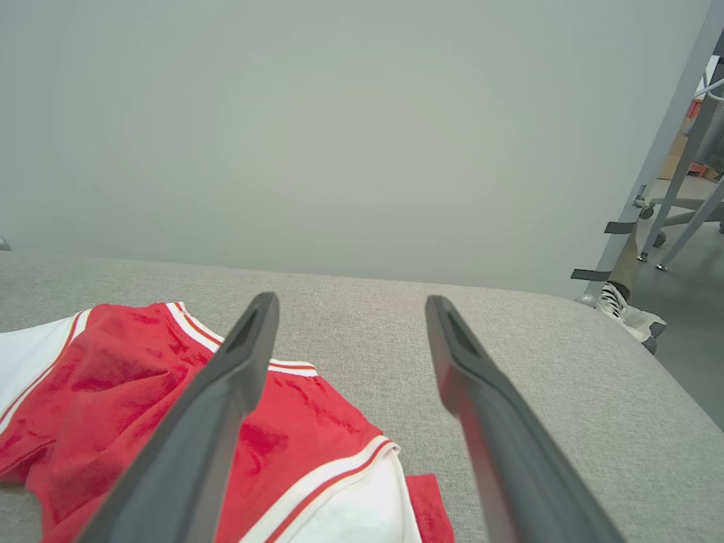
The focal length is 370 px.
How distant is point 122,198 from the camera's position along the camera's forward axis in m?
0.641

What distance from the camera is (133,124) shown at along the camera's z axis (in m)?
0.572

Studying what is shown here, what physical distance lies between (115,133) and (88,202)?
0.514ft

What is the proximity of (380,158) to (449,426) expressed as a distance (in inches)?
16.86

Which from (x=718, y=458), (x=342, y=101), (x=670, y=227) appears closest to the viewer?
(x=718, y=458)

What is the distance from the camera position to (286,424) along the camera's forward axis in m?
0.228

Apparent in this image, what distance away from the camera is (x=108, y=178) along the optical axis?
62.1cm

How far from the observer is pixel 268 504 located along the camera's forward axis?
181 millimetres

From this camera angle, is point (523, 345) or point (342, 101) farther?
point (342, 101)

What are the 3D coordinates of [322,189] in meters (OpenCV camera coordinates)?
(-0.067, -0.137, 0.614)

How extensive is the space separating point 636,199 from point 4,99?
104.9 cm

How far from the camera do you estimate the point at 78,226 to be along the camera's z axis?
0.676m

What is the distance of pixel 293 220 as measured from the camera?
2.120 feet

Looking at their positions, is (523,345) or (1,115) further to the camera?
(1,115)

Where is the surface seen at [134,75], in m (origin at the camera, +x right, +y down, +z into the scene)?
(-0.347, -0.299, 0.533)

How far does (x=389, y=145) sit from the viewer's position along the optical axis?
1.878 ft

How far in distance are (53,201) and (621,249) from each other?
1.035 metres

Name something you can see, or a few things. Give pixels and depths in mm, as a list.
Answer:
- pale wall panel [309, 129]: 564 mm
- garment [105, 393]: 197 mm
